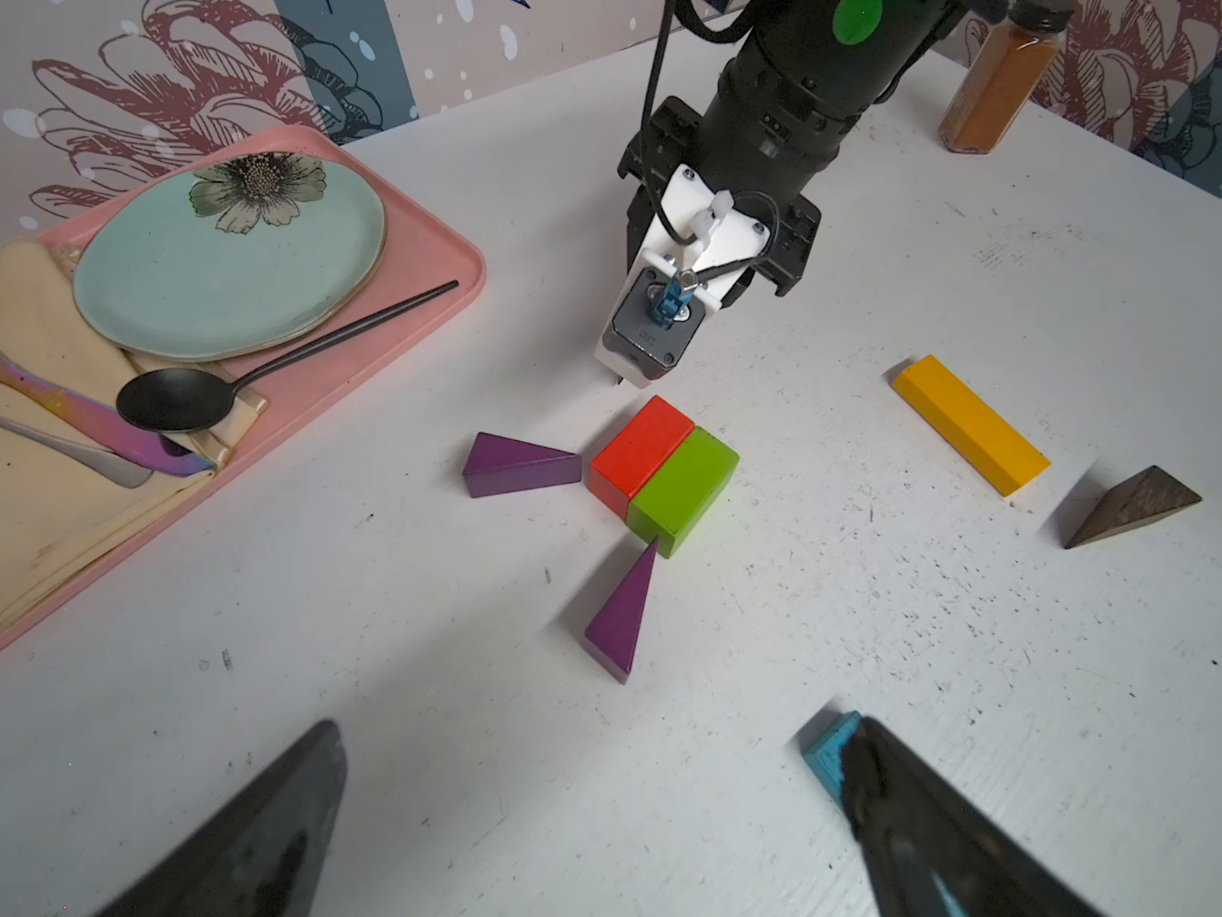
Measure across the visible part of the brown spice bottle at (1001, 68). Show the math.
True span ≈ 5.2 cm
Opposite edges: (979, 54), (1032, 89)
Span in the image = √((1032 − 979)² + (89 − 54)²) = 64 px
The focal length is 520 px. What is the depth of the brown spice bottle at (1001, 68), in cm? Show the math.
Distance from the camera = focal length × true span / span in the image = 520 × 5.2 / 64 = 42.2 cm
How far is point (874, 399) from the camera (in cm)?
33.9
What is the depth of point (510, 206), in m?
0.42
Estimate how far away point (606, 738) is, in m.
0.24
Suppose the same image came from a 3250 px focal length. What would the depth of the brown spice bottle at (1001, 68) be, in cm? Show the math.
Distance from the camera = focal length × true span / span in the image = 3250 × 5.2 / 64 = 264.1 cm
